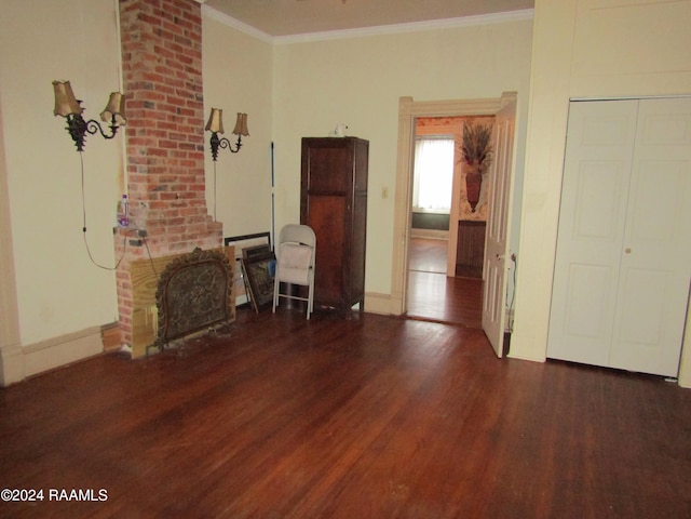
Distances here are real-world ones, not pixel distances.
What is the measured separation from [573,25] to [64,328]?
4.67 m

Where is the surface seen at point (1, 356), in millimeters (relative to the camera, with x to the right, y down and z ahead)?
(-2410, 677, 3281)

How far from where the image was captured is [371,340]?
4.58 m

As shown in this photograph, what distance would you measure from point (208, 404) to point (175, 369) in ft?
2.38

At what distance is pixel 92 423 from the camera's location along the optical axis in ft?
9.49

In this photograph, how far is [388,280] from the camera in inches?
216

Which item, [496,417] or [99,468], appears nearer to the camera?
[99,468]

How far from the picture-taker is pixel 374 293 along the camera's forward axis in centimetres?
557

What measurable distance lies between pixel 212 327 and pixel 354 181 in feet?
6.90

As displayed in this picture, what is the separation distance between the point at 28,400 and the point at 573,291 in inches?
166

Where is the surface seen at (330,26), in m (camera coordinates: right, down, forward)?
(-0.16, -2.59, 5.21)

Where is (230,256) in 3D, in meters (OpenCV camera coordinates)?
(-1.20, -0.03, 4.88)

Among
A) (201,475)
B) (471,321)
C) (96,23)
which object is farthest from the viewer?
(471,321)

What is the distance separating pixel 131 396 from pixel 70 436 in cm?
54

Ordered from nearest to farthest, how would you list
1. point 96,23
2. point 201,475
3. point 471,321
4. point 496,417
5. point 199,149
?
point 201,475 < point 496,417 < point 96,23 < point 199,149 < point 471,321

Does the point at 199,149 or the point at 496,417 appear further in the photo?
the point at 199,149

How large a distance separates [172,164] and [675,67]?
4096 millimetres

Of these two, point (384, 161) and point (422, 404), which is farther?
point (384, 161)

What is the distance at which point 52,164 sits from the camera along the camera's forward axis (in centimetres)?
349

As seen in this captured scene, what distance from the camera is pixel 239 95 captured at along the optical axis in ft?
17.2

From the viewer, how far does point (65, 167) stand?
11.8 ft

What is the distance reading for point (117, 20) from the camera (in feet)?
12.6

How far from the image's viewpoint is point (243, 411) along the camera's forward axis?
10.2ft
